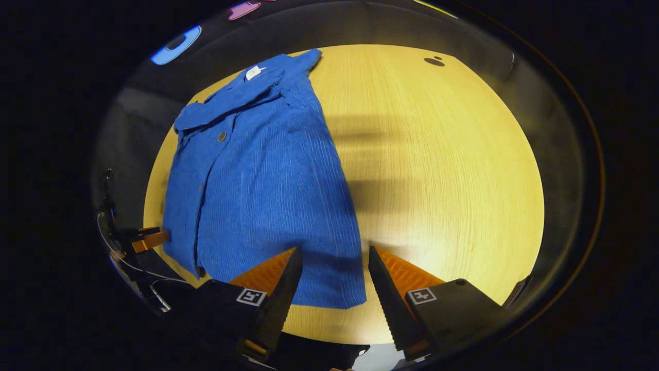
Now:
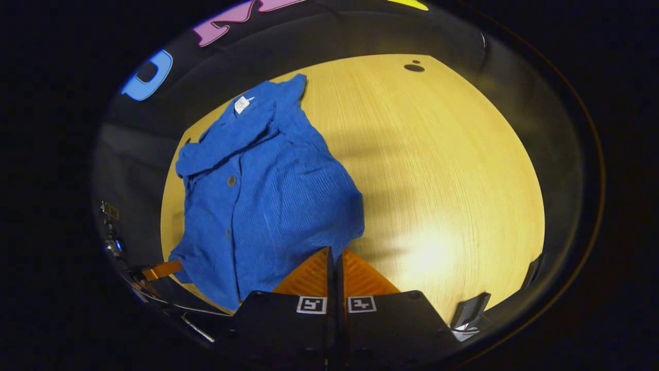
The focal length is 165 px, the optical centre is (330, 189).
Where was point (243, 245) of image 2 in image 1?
[213, 203]
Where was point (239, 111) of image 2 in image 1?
[248, 78]
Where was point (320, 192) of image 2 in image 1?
[303, 154]
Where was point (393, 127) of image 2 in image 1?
[399, 105]
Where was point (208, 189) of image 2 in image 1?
[199, 145]
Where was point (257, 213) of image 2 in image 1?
[235, 170]
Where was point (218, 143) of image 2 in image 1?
[220, 104]
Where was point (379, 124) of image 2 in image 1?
[384, 101]
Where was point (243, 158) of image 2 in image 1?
[239, 117]
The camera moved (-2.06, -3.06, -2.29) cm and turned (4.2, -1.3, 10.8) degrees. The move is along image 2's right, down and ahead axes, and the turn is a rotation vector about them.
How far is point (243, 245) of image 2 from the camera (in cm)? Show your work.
Same point in image 1: (213, 203)
Lens distortion: too large to triangulate
Depth by eye ~ 21.3 cm
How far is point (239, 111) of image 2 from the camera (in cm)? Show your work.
Same point in image 1: (248, 78)
Lens distortion: too large to triangulate
Depth by eye ~ 38.6 cm
